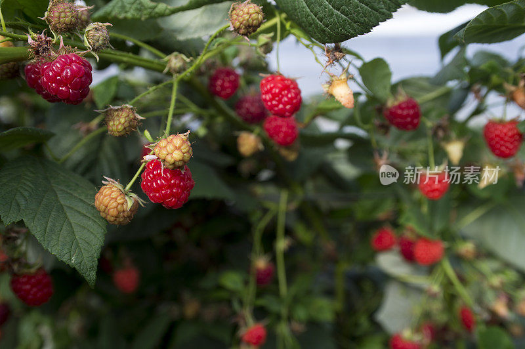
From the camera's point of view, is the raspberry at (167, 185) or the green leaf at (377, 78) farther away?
The green leaf.
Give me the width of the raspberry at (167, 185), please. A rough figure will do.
1 inch.
